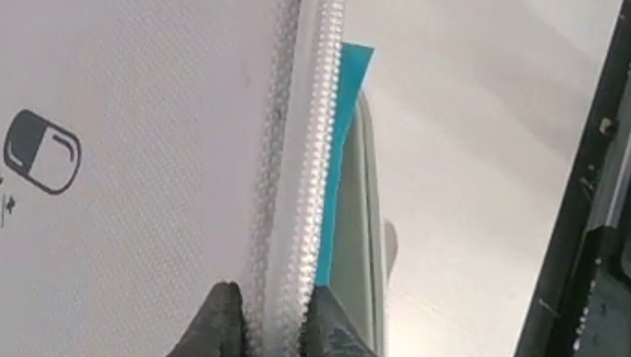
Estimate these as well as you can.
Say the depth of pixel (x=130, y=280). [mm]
171 mm
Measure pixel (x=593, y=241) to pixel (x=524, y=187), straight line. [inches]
2.6 in
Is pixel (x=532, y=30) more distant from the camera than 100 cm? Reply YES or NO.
NO
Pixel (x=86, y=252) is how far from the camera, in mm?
189 mm
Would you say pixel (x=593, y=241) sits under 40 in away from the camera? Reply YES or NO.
YES
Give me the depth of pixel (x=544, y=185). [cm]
57.4 cm
